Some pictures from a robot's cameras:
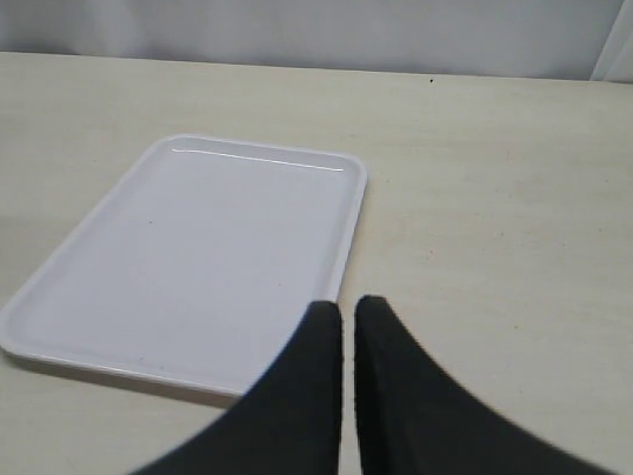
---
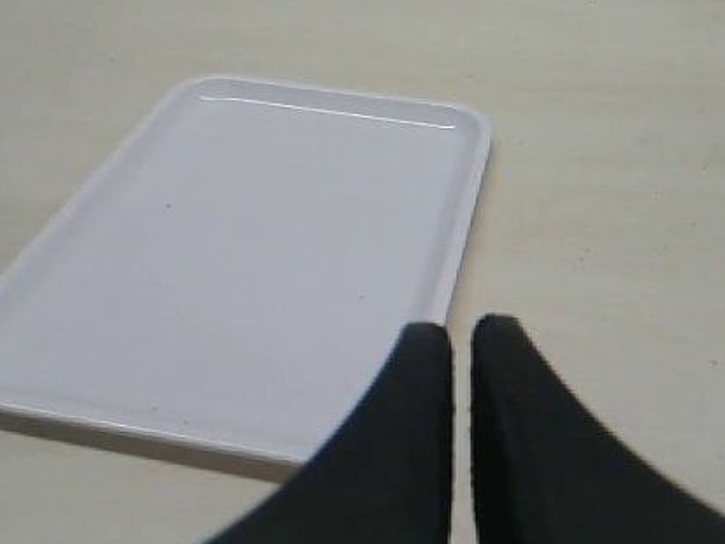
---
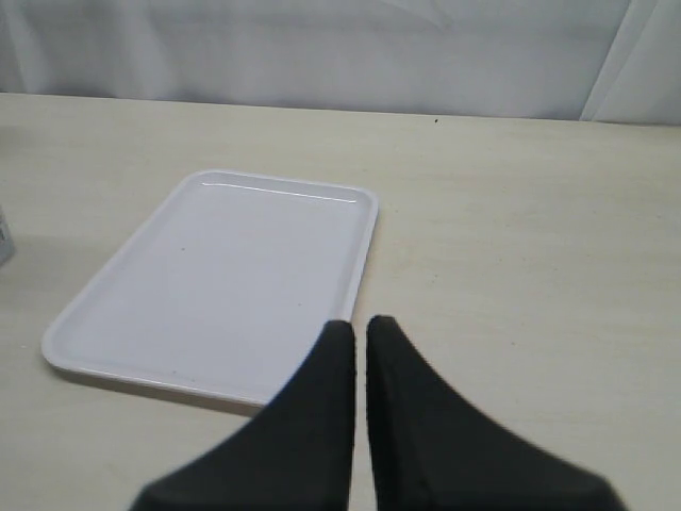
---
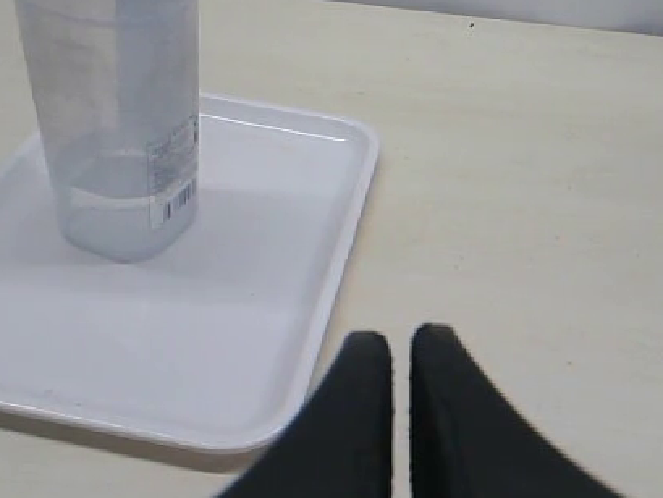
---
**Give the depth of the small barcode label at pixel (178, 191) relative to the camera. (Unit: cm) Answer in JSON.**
{"answer_cm": 40}

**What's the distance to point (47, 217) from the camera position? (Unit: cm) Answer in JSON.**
{"answer_cm": 43}

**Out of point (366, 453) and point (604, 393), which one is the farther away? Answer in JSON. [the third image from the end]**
{"answer": "point (604, 393)"}

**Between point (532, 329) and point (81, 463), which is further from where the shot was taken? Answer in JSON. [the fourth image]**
{"answer": "point (532, 329)"}

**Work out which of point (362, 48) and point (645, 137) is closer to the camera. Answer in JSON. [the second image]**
{"answer": "point (645, 137)"}

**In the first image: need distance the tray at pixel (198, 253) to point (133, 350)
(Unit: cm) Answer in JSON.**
{"answer_cm": 9}

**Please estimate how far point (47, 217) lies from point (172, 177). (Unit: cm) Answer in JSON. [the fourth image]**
{"answer_cm": 9}

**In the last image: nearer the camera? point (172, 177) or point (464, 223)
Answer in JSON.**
{"answer": "point (172, 177)"}

